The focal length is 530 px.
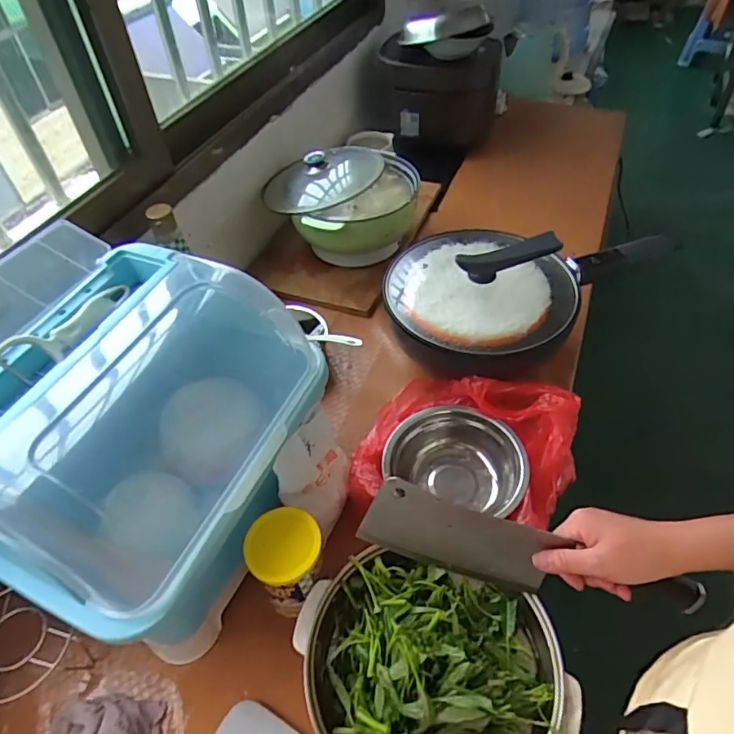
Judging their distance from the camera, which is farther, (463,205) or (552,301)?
(463,205)

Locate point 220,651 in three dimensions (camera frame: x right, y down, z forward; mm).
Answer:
(-160, 310, 574)

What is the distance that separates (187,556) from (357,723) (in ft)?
0.731

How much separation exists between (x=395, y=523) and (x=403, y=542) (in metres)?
0.026

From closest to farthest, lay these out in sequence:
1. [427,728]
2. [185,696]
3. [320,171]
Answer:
[427,728] < [185,696] < [320,171]

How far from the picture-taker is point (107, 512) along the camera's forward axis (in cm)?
56.1

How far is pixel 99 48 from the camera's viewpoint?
0.607 metres

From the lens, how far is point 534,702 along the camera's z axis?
48.8 centimetres

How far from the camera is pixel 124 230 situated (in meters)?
0.698

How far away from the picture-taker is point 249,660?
568 millimetres

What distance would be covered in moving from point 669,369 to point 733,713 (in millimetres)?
1769

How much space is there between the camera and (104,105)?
0.656m

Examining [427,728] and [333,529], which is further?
[333,529]

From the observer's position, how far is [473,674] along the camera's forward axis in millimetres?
470

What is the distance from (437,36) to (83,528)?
40.16 inches

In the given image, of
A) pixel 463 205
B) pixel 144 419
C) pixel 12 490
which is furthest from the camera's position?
pixel 463 205

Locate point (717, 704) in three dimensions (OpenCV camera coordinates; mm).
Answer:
(182, 175, 273)

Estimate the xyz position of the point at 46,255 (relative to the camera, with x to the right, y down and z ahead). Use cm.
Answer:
(-34.4, -11.9, 56.5)

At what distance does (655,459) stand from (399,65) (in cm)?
144.3

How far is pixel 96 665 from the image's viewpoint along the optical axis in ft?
1.835

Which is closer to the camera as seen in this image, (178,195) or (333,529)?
(333,529)

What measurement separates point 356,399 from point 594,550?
440 mm

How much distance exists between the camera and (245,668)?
0.564 m
